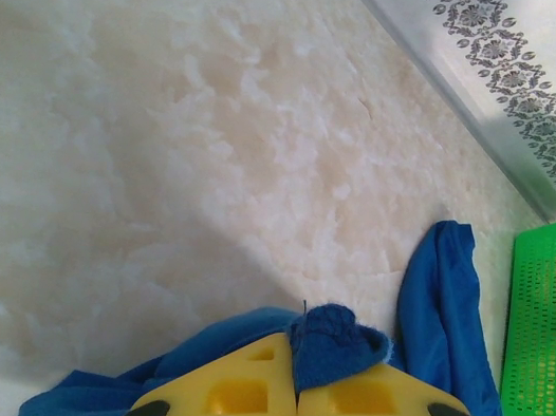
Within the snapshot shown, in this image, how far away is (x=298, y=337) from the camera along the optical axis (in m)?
0.08

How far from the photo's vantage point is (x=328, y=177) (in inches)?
15.14

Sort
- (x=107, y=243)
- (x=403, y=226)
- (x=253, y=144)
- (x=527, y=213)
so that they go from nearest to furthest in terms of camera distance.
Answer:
(x=107, y=243)
(x=253, y=144)
(x=403, y=226)
(x=527, y=213)

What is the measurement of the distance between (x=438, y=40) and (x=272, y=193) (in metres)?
0.34

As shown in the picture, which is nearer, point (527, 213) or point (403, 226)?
point (403, 226)

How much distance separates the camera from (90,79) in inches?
10.17

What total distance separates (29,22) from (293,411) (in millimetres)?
266

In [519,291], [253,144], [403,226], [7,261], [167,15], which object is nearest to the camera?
[7,261]

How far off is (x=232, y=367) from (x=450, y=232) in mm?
455

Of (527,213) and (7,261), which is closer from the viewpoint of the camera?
(7,261)

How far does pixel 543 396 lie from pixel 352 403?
56.4 centimetres

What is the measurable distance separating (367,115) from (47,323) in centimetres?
34.1

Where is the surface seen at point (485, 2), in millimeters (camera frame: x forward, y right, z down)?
(460, 237, -234)

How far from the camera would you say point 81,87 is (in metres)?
0.25

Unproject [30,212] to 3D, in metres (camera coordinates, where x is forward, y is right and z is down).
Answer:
(0.229, -0.134, 0.003)

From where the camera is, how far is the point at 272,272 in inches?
12.97

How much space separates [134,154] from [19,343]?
124 millimetres

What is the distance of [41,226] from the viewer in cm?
23.2

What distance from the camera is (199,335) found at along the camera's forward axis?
266mm

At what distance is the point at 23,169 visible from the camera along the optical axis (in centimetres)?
23.0

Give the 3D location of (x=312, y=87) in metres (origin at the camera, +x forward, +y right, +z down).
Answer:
(0.385, 0.032, -0.112)

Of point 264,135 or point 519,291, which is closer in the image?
point 264,135

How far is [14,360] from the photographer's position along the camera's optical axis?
21.6 centimetres
